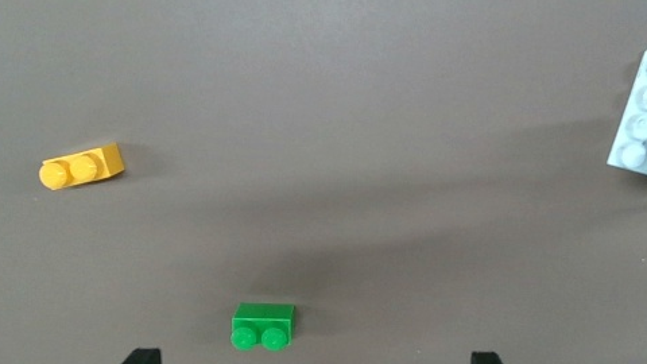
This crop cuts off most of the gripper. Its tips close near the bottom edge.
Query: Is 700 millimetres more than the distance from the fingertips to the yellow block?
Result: yes
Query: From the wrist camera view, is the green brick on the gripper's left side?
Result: yes
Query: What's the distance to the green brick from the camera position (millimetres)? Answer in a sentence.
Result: From the lens, the green brick is about 556 millimetres away.
